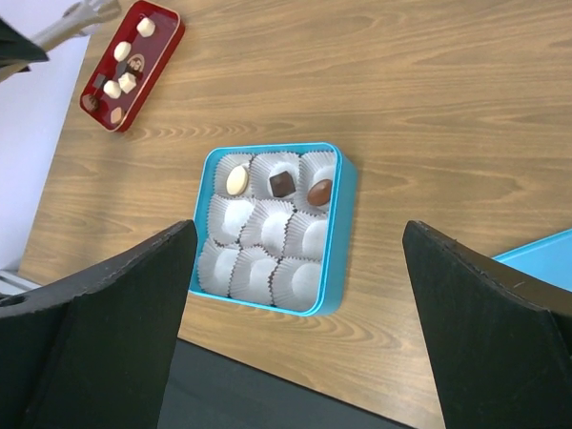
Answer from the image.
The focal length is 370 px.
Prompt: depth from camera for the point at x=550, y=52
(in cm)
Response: Approximately 36.4 centimeters.

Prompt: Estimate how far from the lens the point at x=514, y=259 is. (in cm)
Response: Estimated at 33.6 centimeters.

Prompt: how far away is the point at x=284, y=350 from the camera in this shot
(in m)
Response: Somewhere near 0.432 meters.

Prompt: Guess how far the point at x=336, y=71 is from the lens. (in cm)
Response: The point at x=336, y=71 sits about 48.3 centimeters away.

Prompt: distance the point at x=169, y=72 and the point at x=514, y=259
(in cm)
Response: Straight line: 59.3 centimeters.

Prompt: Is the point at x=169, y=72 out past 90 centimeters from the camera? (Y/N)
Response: N.

